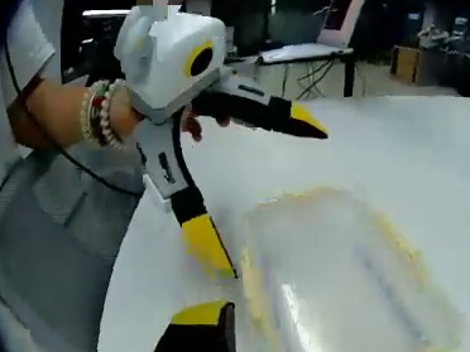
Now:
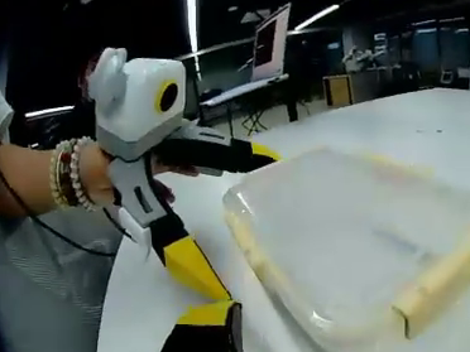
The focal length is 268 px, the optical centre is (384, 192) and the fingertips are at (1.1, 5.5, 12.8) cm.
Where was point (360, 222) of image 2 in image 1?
[363, 273]
